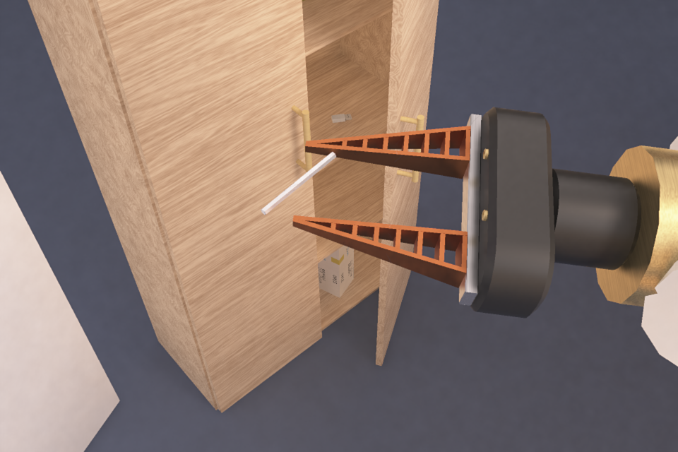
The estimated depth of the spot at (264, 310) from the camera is 4.6 feet.
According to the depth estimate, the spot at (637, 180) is 1.1 feet from the camera.
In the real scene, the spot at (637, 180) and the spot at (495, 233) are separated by 0.3 feet, point to point.
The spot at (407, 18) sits 3.2 feet from the camera.
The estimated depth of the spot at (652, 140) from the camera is 6.8 feet.
